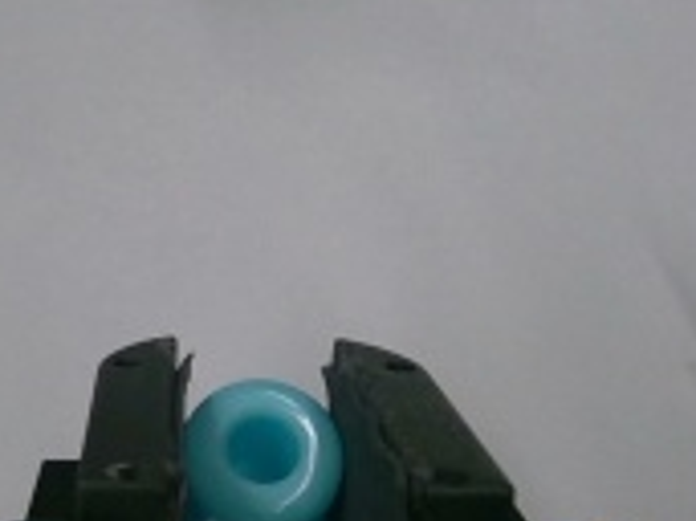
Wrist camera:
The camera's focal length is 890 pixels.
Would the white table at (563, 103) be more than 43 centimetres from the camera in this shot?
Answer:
No
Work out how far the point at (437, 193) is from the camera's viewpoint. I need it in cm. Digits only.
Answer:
20.5
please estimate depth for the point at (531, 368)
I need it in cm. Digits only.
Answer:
17.8
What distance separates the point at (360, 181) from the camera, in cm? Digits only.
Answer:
20.7
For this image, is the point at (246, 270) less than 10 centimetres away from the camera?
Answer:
No
